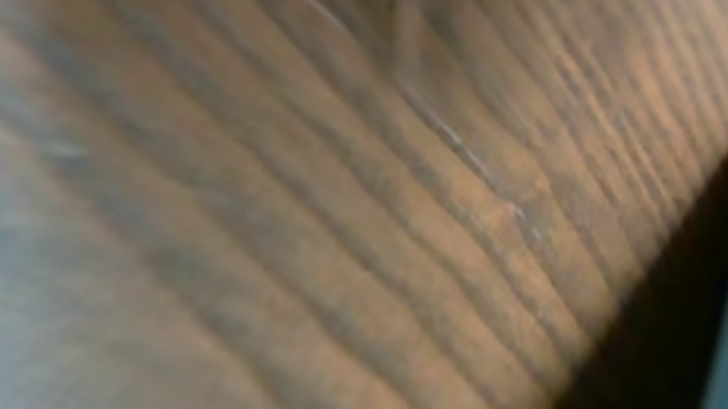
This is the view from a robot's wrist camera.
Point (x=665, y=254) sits 20.2 centimetres from the camera.
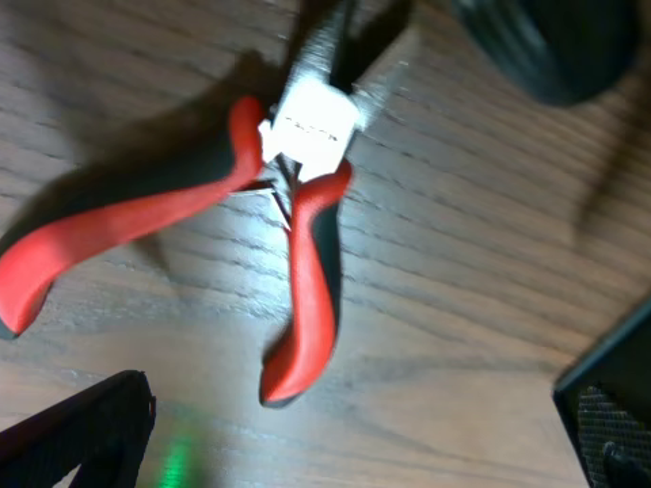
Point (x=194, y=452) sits 17.1 centimetres from the camera.
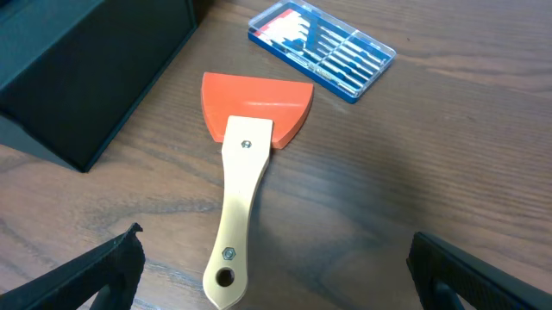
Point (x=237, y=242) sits 16.8 centimetres from the camera.
